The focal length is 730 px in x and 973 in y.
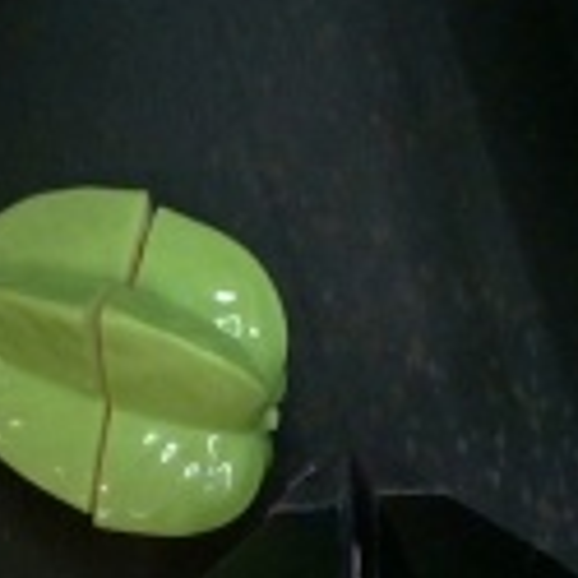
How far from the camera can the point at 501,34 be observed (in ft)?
0.62

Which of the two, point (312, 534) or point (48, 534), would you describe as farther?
point (48, 534)

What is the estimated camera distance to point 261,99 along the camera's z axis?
0.18 metres

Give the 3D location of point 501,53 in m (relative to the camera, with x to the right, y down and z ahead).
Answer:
(0.055, -0.045, 0.189)

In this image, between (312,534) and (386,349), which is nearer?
(312,534)

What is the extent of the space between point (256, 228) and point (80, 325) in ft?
0.19

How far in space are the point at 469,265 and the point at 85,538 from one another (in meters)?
0.10

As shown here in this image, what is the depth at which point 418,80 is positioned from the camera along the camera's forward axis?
18.6cm

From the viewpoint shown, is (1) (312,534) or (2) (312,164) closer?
(1) (312,534)

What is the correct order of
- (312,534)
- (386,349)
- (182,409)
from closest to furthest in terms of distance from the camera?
(312,534)
(182,409)
(386,349)

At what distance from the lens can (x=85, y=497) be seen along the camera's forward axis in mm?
137

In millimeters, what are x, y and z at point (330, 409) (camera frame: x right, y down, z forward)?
(10, 22, 173)

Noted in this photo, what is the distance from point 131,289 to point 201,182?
1.96 inches

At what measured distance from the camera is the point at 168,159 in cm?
18.0

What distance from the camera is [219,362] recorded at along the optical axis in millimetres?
132

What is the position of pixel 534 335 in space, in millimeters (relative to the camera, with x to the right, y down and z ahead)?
(61, 9, 178)

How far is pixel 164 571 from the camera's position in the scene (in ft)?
0.54

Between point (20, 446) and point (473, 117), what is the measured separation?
0.399 feet

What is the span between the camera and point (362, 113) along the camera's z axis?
0.18m

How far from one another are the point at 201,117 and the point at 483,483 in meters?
0.10

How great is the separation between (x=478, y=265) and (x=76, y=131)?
0.10 metres

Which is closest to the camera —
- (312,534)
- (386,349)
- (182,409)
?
(312,534)

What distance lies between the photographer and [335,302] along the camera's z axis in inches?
6.95
